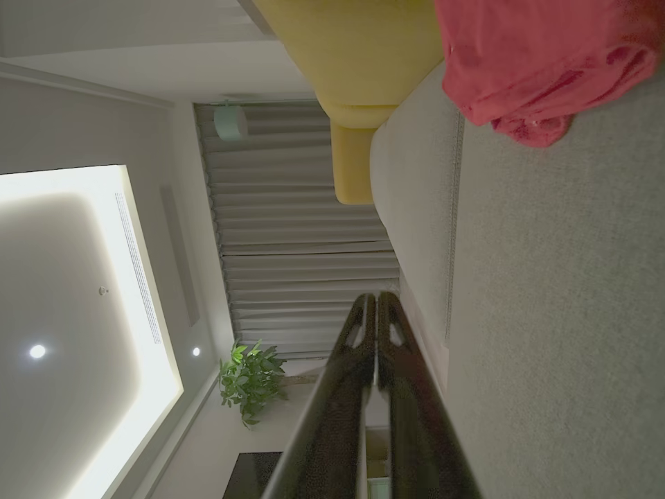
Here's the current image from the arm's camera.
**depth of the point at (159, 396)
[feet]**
Roughly 10.6 feet

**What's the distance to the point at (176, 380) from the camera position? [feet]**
Roughly 11.1 feet

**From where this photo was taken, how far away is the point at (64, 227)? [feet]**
Roughly 8.0 feet

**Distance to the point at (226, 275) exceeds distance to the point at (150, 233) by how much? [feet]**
Roughly 2.5 feet

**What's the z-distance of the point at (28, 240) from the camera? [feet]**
Roughly 7.2 feet

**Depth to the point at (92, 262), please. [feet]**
Roughly 8.8 feet

